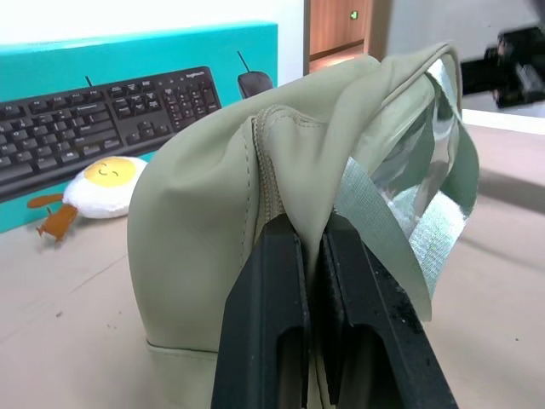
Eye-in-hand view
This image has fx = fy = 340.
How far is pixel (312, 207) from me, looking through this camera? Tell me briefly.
In this image, the depth of pixel (312, 207) is roughly 8 cm.
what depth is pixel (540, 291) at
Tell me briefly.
Along the camera's viewing axis, pixel (540, 291) is 24 cm out.
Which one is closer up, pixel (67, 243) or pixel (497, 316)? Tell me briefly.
In the comparison between pixel (67, 243) and pixel (497, 316), the closer to the camera is pixel (497, 316).
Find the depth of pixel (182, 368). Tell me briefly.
Measured from the camera, pixel (182, 368) is 13 cm away.
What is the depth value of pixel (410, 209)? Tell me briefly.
From the viewpoint of this photo, pixel (410, 209) is 18 cm away.
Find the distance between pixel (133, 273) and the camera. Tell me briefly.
Pixel (133, 273) sits 12 cm from the camera.
